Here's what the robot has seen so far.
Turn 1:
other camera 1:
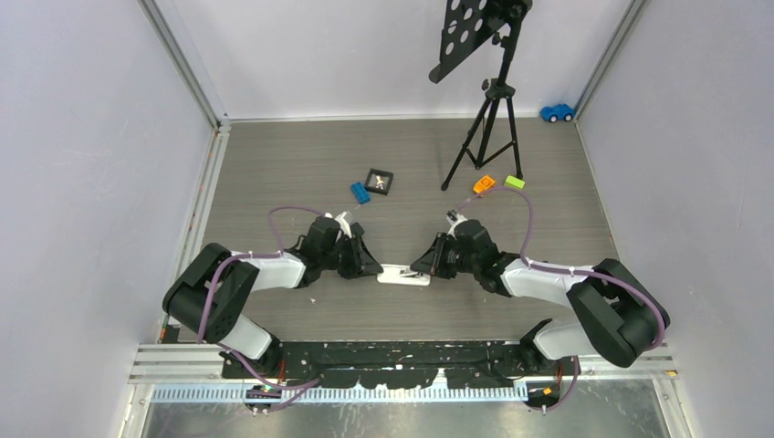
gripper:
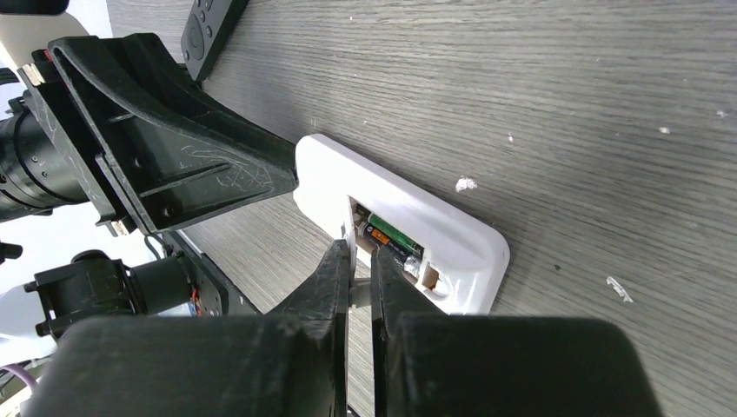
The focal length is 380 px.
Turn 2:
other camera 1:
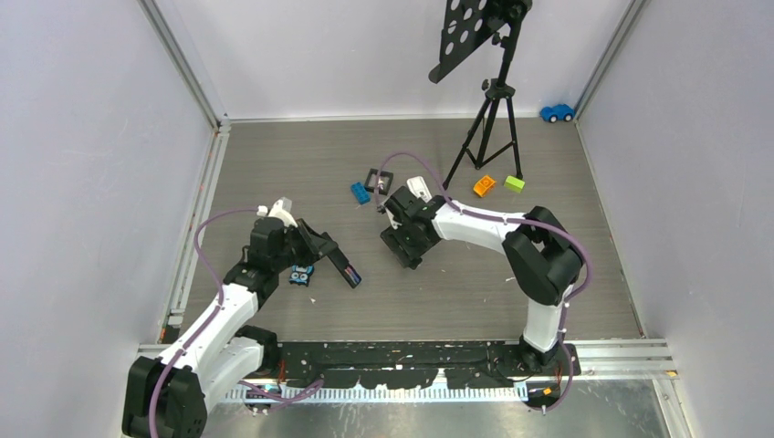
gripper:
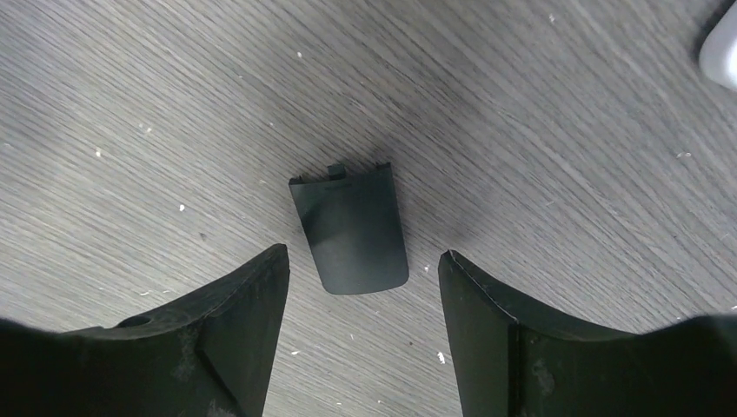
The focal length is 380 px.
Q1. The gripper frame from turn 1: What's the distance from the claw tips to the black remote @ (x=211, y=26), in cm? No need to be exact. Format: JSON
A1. {"answer_cm": 21}

